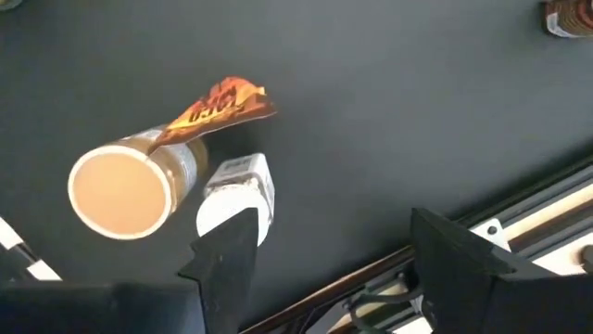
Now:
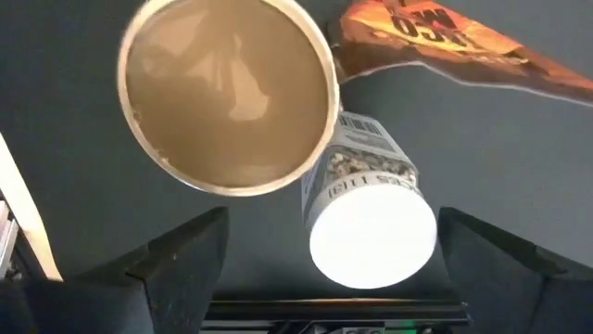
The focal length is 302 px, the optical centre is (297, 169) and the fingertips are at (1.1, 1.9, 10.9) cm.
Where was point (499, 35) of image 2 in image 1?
[251, 87]
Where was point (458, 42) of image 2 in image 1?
[221, 108]
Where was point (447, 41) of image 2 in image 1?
[213, 112]
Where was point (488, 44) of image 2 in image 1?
[240, 99]
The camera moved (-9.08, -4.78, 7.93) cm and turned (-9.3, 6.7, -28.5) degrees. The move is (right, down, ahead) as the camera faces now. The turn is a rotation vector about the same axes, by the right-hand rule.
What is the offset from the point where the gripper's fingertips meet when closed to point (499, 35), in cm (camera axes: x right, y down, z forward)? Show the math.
In image 1: (251, 87)
Lens distortion: small
Corrected for the turn = (251, 87) rotated by (9.3, -6.7, 28.5) degrees = (273, 9)
Parallax in x = 273 - 499 = -226 px
Pixels from centre = 273 - 297 = -24 px
Depth = (focal length * move right - pixels from centre * move ahead) / parallax = (302 * (-9.08) - (-24) * 7.93) / (-226) = (-2742.16 - (-190.32)) / (-226) = -2551.84 / (-226) = 11.3 cm
Right of the camera ≈ 7.7 cm
Down from the camera ≈ -5.1 cm
Offset = (right, down, depth) - fingertips = (7.7, -5.1, 11.3) - (1.1, 1.9, 10.9) = (6.6, -7.0, 0.4) cm
Between the fingers? no
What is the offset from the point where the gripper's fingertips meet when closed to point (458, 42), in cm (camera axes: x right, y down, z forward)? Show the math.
In image 1: (221, 108)
Lens distortion: small
Corrected for the turn = (221, 108) rotated by (9.3, -6.7, 28.5) degrees = (233, 13)
Parallax in x = 233 - 458 = -225 px
Pixels from centre = 233 - 297 = -64 px
Depth = (focal length * move right - pixels from centre * move ahead) / parallax = (302 * (-9.08) - (-64) * 7.93) / (-225) = (-2742.16 - (-507.52)) / (-225) = -2234.64 / (-225) = 9.9 cm
Right of the camera = (x - centre x) * depth / focal length = (458 - 297) * 9.9 / 302 = 5.3 cm
Down from the camera = (y - centre y) * depth / focal length = (42 - 169) * 9.9 / 302 = -4.2 cm
Offset = (right, down, depth) - fingertips = (5.3, -4.2, 9.9) - (1.1, 1.9, 10.9) = (4.2, -6.1, -1.0) cm
Between the fingers? no
